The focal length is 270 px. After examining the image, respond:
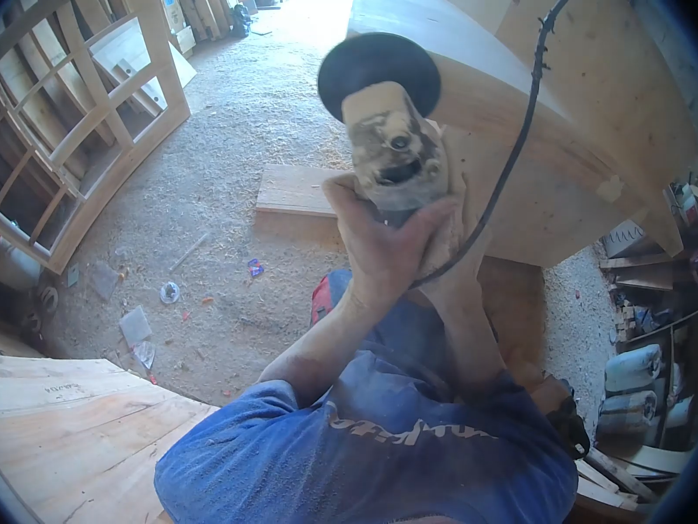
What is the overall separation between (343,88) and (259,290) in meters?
0.815

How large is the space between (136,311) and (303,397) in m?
0.878

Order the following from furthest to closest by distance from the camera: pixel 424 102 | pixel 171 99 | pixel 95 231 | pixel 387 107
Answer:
pixel 171 99
pixel 95 231
pixel 424 102
pixel 387 107

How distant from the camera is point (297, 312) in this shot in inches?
35.86

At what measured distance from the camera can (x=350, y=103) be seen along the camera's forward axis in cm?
17.4

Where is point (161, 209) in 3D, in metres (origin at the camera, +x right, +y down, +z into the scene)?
(-0.806, -0.226, 0.932)

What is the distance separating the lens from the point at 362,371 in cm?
50.1

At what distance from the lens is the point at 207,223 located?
0.948m

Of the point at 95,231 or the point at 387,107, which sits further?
the point at 95,231

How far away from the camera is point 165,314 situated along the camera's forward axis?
2.635 ft

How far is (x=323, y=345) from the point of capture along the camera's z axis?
31.1cm

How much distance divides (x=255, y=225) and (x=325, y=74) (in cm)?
86.5

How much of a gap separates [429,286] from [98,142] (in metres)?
1.766

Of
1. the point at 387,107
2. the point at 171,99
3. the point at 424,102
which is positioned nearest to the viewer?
the point at 387,107

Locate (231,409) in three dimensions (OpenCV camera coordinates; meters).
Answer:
(-0.130, 0.170, 0.250)

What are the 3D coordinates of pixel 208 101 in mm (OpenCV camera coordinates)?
(-792, -924, 1177)

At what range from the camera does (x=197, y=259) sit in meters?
0.895

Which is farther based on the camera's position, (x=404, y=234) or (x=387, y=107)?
(x=404, y=234)

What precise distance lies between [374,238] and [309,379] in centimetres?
21.1

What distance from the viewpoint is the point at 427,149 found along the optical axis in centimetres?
17.8

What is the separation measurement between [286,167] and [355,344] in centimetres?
94.5

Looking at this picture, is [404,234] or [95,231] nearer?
[404,234]

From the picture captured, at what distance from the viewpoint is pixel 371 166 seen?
0.196 m
